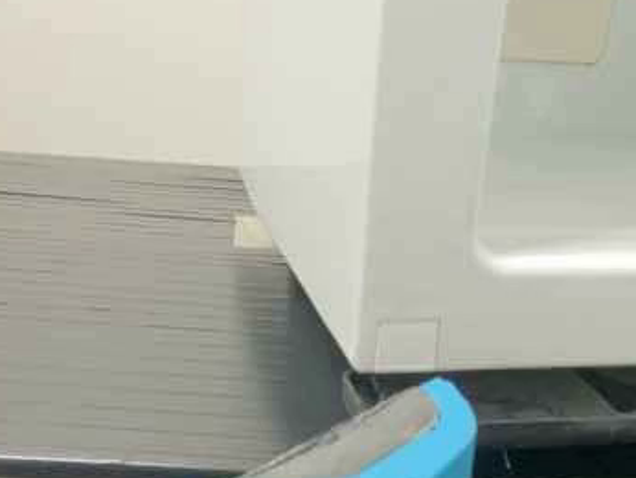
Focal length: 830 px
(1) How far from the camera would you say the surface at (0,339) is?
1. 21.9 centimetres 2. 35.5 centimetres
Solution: 2.
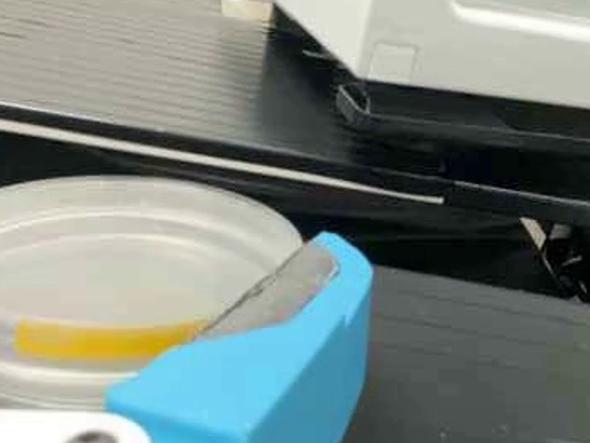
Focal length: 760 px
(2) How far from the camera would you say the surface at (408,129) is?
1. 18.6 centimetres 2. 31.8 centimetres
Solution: 2.
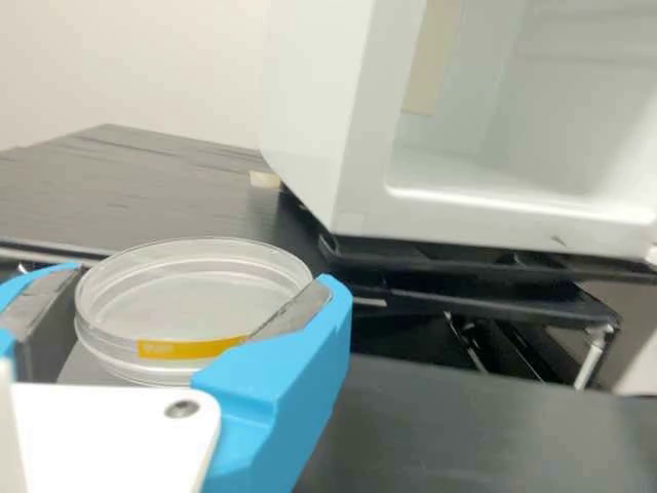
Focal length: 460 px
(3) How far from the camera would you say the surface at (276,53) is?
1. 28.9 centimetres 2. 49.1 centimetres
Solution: 2.
